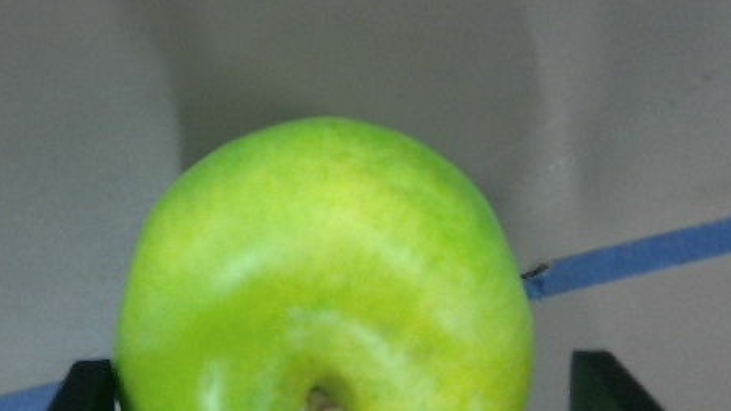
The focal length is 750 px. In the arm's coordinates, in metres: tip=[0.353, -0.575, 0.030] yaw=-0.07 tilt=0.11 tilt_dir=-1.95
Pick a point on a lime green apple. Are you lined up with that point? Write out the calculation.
Lime green apple: at (327, 323)
Where the gripper would land: (336, 371)
Gap right in the picture ~ -0.002 m
Gap up in the picture ~ 0.028 m
Picture right, in the arm's axes = (cos(yaw), sin(yaw)) = (cos(-0.07), sin(-0.07)) = (0.998, -0.070)
Picture up, in the arm's axes = (-sin(yaw), cos(yaw)) = (0.070, 0.998)
Move = gap right * picture right + gap up * picture up = -0.002 * (0.998, -0.070) + 0.028 * (0.070, 0.998) = (0.000, 0.028) m
Target = tip + move = (0.353, -0.575) + (0.000, 0.028) = (0.353, -0.547) m
Length of the move = sqrt(0.000**2 + 0.028**2) = 0.028 m
Lined up (within 0.02 m)? 0.028 >= 0.02, so no
